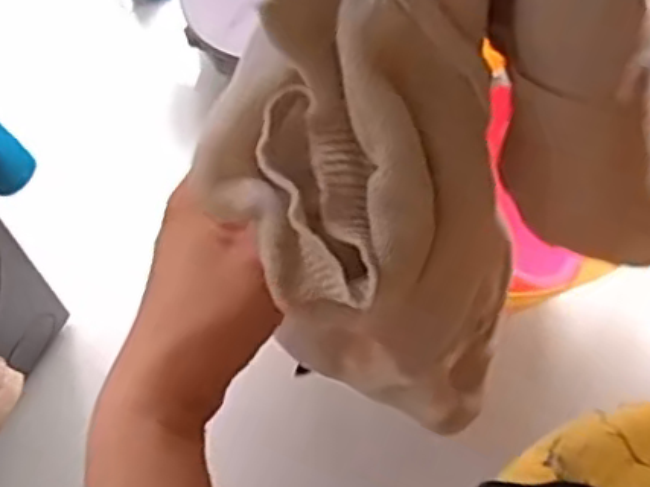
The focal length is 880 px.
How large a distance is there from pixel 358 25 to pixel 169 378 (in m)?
0.131

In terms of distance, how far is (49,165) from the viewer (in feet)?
5.730

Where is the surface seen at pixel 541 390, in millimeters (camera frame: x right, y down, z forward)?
(327, 229, 1434)

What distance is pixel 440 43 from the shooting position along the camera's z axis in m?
0.267

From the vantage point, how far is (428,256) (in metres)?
0.292

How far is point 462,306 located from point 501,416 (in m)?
1.117

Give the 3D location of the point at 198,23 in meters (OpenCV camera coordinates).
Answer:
(-0.198, -0.339, 1.343)

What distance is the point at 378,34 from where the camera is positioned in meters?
0.261

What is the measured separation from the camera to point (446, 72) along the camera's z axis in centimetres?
27.2

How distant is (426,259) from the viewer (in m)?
0.290

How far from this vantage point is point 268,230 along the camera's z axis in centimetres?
27.8

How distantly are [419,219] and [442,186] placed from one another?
0.047 ft

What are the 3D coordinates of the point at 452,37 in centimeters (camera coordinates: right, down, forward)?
(3.6, -6.0, 26.7)

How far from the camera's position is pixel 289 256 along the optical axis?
0.279 meters

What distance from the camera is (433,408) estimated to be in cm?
39.9
